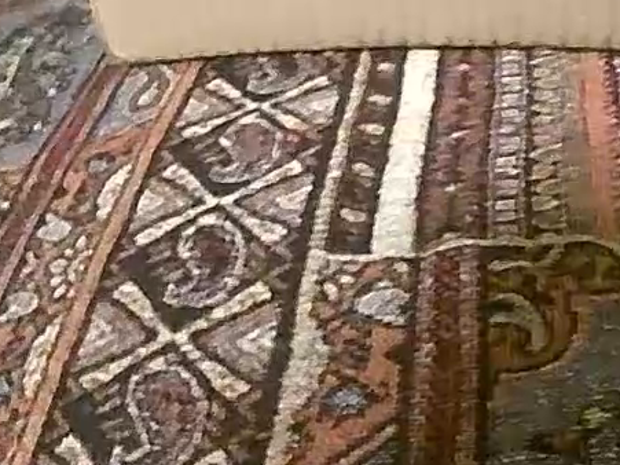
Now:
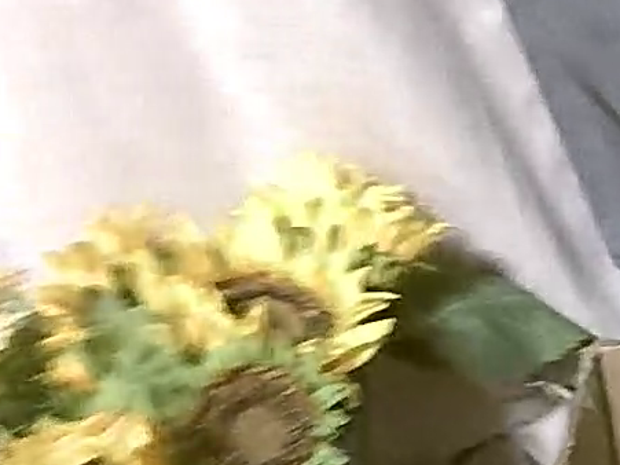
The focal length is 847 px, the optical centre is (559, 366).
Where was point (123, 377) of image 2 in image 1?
out of view
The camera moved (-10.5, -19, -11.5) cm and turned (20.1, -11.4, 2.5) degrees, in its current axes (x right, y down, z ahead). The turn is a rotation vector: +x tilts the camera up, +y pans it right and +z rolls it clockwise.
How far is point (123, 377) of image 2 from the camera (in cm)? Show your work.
Match in image 1: out of view, so can't triangulate
Depth ≈ 27.5 cm
